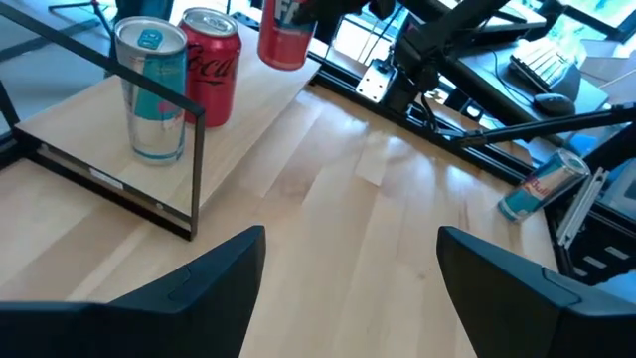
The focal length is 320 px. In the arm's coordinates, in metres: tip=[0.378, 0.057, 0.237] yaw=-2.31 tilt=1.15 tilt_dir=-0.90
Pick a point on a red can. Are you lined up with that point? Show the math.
Red can: at (283, 38)
Spot straight below the gripper: below the image
Offset right in the image ≈ -0.031 m
Offset up in the image ≈ 0.315 m
Image right, in the arm's axes = (cos(yaw), sin(yaw)) = (cos(-2.31), sin(-2.31)) = (-0.674, -0.739)
Image up, in the arm's axes = (-sin(yaw), cos(yaw)) = (0.739, -0.674)
Move = offset right × image right + offset up × image up = -0.031 × (-0.674, -0.739) + 0.315 × (0.739, -0.674) = (0.254, -0.189) m
New position = tip + move = (0.378, 0.057) + (0.254, -0.189) = (0.632, -0.132) m
Distance to move = √(0.254² + (-0.189)²) = 0.317 m
Lined up (within 0.02 m)? 0.317 ≥ 0.02, so no
